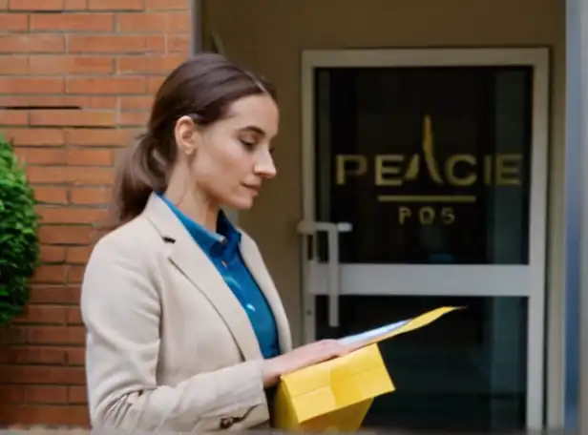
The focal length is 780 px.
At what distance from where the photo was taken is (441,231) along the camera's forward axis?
3867 millimetres

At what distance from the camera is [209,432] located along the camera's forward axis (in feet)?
4.40

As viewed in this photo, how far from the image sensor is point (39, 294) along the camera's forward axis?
2.78 m

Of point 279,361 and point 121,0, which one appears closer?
point 279,361

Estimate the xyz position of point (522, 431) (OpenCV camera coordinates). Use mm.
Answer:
(380, 356, 1298)

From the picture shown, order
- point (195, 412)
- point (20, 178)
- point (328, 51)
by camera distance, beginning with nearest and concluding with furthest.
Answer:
1. point (195, 412)
2. point (20, 178)
3. point (328, 51)

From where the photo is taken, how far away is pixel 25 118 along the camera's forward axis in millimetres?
2742

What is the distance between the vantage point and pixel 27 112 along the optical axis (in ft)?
8.99

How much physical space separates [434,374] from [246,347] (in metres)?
2.74

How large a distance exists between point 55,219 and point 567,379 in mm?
1760

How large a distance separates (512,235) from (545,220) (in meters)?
0.18

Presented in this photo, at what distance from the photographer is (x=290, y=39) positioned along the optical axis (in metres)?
3.67

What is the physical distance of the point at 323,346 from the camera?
1.38 m

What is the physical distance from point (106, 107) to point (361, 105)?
1505mm

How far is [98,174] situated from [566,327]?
1618 mm

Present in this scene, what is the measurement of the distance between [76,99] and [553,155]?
88.2 inches

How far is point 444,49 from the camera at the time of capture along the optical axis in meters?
3.71

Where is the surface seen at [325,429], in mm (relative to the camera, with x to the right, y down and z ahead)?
(55, 364, 1336)

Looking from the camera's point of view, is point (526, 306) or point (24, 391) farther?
point (526, 306)

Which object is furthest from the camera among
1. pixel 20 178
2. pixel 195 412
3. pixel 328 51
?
pixel 328 51

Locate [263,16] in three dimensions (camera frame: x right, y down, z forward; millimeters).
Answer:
(-138, -923, 3584)

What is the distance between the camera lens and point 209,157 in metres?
1.47

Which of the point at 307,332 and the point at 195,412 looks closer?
the point at 195,412
